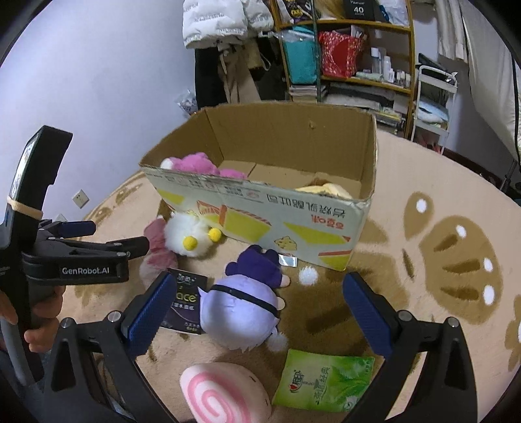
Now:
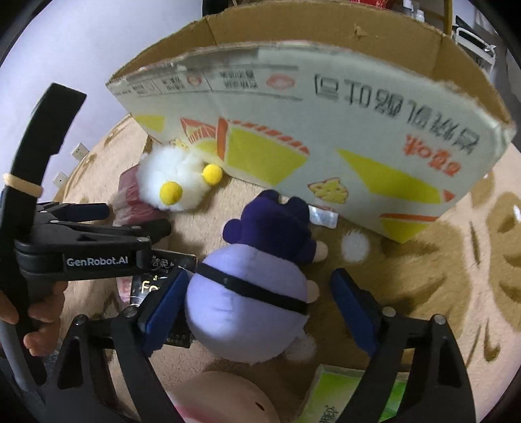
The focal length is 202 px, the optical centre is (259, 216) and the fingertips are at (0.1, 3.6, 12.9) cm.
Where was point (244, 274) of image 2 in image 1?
[238, 288]
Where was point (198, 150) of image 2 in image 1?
[205, 219]
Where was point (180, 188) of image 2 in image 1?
[196, 241]
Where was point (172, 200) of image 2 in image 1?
[191, 248]
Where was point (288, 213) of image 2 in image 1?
[266, 258]
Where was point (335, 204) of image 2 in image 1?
[291, 251]
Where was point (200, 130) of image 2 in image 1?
[209, 209]
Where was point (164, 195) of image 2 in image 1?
[186, 244]
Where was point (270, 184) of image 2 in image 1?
[252, 241]
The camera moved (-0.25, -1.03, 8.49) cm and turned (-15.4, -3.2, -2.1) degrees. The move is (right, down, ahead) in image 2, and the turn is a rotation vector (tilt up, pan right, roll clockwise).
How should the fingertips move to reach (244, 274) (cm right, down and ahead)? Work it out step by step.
In image 1: (238, 288)
Lens distortion: too large to triangulate
Depth ≈ 8.8 cm
Right of the camera = (x − centre x) × depth / focal length = (244 − 259) × 8.8 / 202 = -0.7 cm
Down from the camera = (y − centre y) × depth / focal length = (274 − 216) × 8.8 / 202 = 2.5 cm
Offset = (right, down, depth) − fingertips = (-0.7, 2.5, 8.8) − (0.1, 3.6, 12.9) = (-0.8, -1.1, -4.1) cm
Between the fingers? no
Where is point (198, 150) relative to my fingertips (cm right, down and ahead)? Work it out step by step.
In image 1: (205, 219)
Lens distortion: too large to triangulate
Depth ≈ 14.7 cm
Right of the camera ≈ -4.8 cm
Down from the camera ≈ -5.1 cm
Offset = (right, down, depth) − fingertips = (-4.8, -5.1, 14.7) − (0.1, 3.6, 12.9) = (-4.9, -8.7, 1.8) cm
Between the fingers? no
